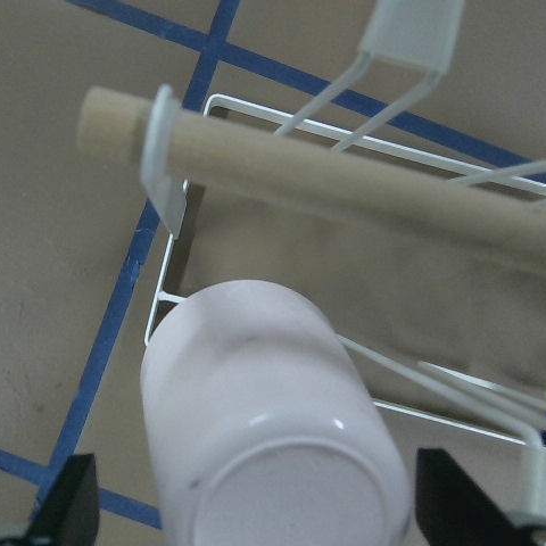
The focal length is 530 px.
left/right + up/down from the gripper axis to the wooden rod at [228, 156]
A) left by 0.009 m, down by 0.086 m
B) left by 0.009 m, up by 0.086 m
B)
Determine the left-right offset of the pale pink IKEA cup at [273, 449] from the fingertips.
Right by 0.001 m.
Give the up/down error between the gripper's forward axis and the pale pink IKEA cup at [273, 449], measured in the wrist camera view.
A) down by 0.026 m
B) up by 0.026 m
B)
